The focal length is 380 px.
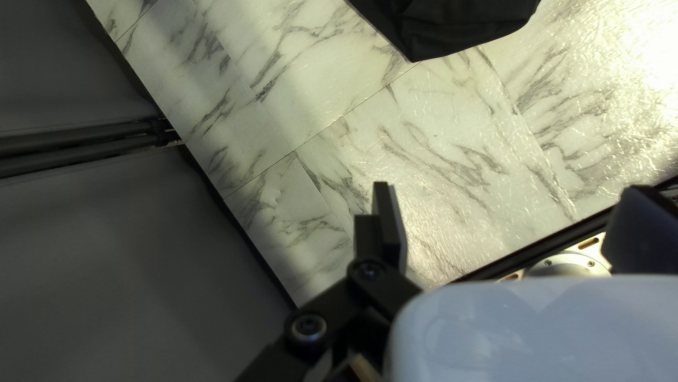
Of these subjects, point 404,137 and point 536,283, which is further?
point 404,137

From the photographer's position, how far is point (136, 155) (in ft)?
1.864

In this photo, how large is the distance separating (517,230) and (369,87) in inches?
11.83

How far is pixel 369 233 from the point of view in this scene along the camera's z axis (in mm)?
124

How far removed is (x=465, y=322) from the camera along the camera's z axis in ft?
0.229

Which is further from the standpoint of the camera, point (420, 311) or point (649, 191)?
point (649, 191)

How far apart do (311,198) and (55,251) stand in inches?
13.36

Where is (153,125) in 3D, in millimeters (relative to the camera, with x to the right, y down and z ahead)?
(-305, -122, 623)

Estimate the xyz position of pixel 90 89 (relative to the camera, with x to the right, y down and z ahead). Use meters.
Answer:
(-0.367, -0.163, 0.559)

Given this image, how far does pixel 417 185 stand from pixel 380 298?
0.497 meters

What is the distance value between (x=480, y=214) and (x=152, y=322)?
1.523 ft

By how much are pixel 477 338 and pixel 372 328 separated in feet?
0.138

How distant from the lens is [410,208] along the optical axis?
58.8 cm

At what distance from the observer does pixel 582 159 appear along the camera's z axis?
0.516 m

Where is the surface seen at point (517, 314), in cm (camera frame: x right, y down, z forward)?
(3.3, 2.1, 7.0)

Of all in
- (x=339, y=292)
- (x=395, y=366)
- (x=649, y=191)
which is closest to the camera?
(x=395, y=366)

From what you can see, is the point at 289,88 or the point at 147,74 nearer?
the point at 289,88

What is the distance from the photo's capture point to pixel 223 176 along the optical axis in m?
0.646

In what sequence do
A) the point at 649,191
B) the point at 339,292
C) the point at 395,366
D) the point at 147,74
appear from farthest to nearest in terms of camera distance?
the point at 147,74, the point at 649,191, the point at 339,292, the point at 395,366

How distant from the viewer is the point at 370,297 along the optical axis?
9.4 centimetres

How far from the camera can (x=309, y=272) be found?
0.657 meters

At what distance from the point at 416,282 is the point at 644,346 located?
56.9cm

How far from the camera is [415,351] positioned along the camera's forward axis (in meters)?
0.066
